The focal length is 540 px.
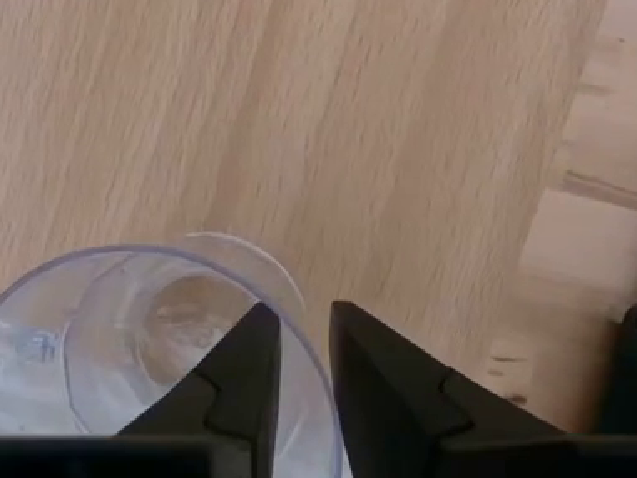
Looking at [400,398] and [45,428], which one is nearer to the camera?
[400,398]

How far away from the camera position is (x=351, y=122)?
175mm

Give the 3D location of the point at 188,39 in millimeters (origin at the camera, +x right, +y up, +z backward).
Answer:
(-42, 64, -169)

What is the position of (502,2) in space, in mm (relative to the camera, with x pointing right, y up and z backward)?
(57, 74, -174)

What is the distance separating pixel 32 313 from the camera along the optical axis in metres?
0.18

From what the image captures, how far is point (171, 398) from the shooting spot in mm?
65

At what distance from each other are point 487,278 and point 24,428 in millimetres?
167

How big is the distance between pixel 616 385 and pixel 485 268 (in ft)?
0.62

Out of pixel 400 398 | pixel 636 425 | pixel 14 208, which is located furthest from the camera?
pixel 636 425

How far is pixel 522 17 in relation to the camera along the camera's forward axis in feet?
0.57

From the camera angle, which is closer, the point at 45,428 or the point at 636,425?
the point at 45,428

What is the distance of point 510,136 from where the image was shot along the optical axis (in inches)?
7.02

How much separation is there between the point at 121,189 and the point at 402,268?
0.10 m

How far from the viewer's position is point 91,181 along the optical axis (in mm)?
170

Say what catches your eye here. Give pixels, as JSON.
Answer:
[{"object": "small clear plastic cup", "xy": [131, 341]}]

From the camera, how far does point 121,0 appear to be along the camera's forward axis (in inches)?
6.56

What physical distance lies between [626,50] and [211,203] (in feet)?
0.93

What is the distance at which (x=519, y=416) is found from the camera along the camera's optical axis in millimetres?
66
